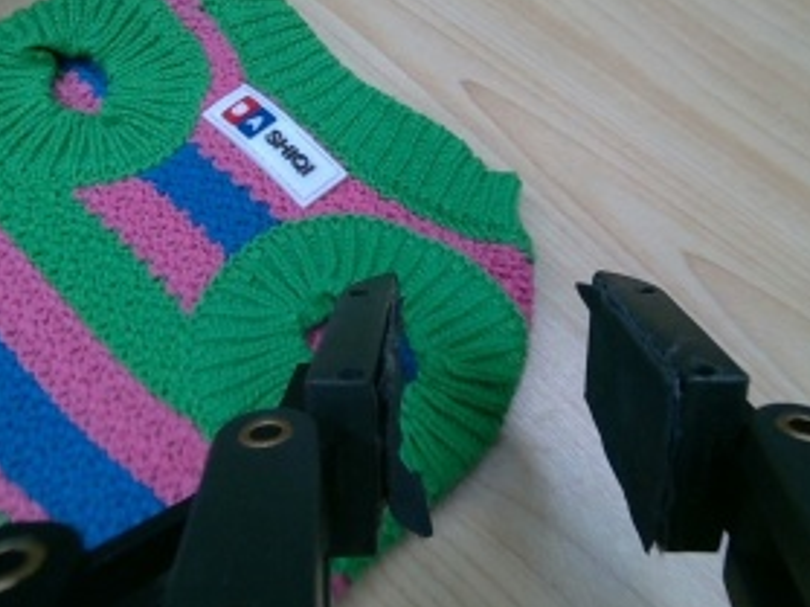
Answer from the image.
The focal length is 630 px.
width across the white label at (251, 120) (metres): 0.013
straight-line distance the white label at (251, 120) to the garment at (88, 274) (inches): 2.1
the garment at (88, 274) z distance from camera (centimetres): 13.7
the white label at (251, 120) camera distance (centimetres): 15.7
